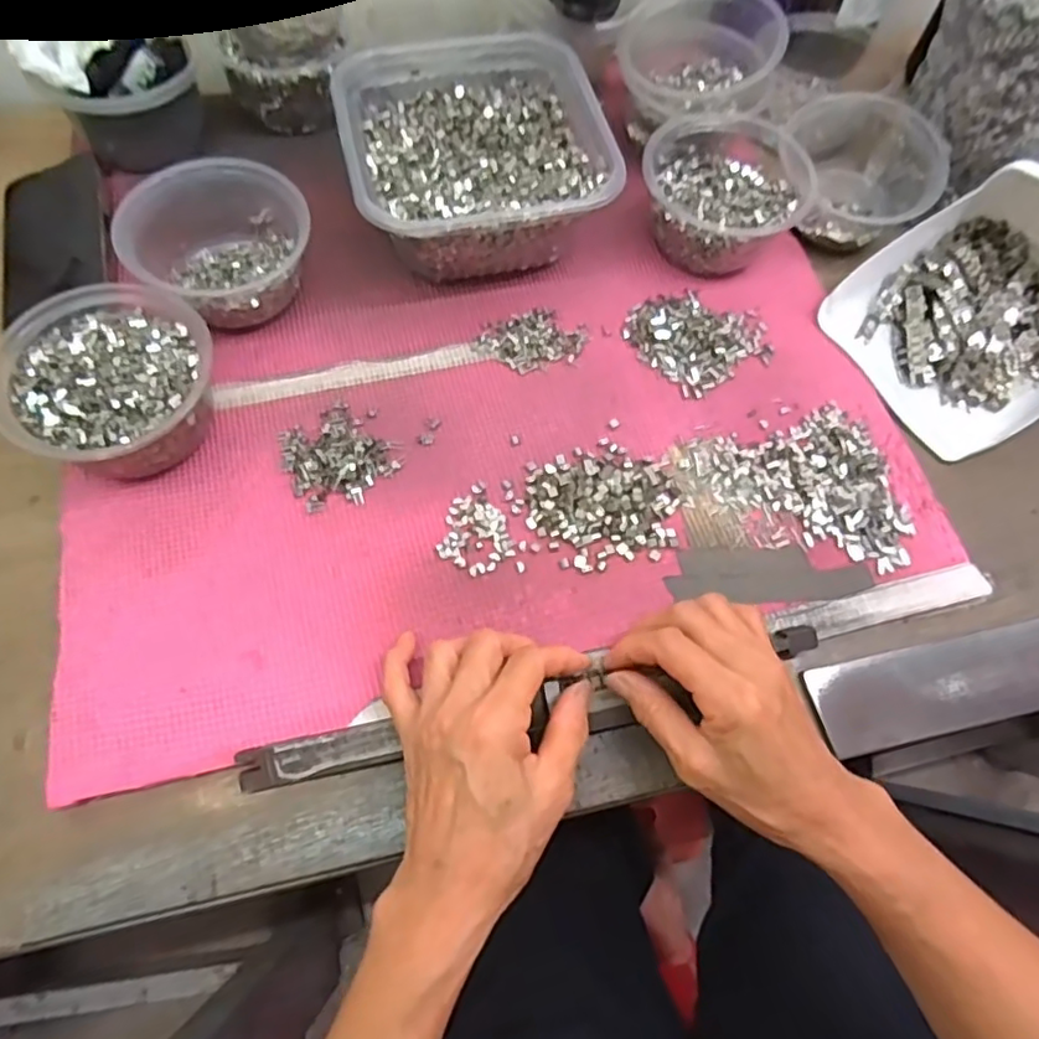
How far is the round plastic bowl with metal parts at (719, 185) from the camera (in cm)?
50.1
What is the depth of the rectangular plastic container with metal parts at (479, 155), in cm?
49.4
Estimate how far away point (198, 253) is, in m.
0.417
